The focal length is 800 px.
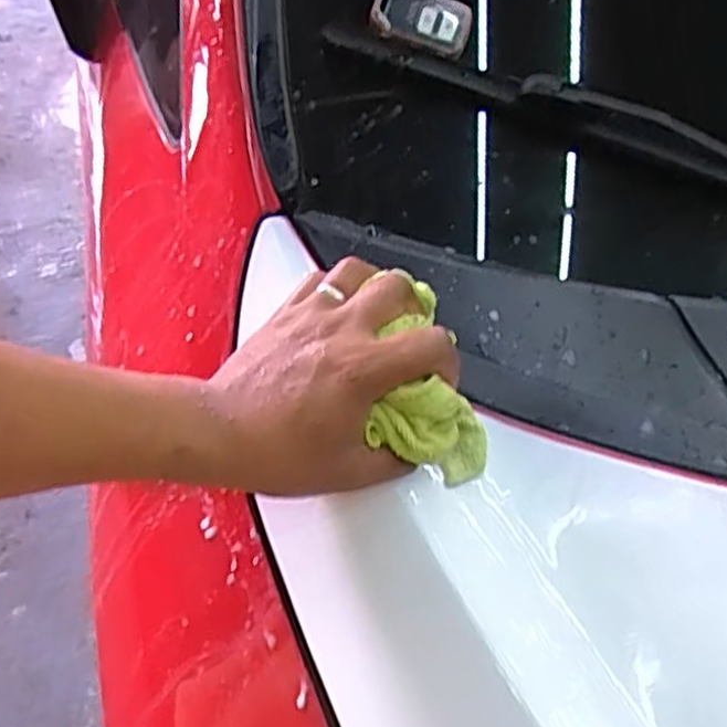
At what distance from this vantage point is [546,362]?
490 mm

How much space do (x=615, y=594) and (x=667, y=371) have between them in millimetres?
141

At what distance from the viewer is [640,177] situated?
1.974 feet

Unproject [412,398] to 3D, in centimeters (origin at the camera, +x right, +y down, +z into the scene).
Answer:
(2.5, 1.8, 40.7)

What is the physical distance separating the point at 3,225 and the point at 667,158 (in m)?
1.80

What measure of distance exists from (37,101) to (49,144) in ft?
0.66

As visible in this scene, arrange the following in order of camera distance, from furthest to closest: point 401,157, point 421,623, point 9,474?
point 401,157
point 421,623
point 9,474

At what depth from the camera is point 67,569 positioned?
139.2cm

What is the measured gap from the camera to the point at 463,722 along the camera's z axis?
1.351ft

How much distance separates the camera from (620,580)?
0.45 metres

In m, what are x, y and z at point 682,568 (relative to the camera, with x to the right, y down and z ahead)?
(0.176, 0.114, 0.446)

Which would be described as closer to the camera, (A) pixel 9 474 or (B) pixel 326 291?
(A) pixel 9 474

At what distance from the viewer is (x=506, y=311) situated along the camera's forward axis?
50.4 cm

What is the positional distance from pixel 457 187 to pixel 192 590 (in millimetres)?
331

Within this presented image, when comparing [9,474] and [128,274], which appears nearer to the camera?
[9,474]

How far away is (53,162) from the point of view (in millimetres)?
2160

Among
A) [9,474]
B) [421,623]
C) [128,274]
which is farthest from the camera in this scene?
[128,274]

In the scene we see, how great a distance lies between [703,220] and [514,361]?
0.747ft

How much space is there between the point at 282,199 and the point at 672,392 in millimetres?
268

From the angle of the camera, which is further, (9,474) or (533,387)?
(533,387)

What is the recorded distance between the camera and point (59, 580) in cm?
137.5

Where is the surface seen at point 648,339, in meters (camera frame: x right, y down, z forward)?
(0.175, -0.014, 0.506)

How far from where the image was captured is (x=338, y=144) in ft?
1.91
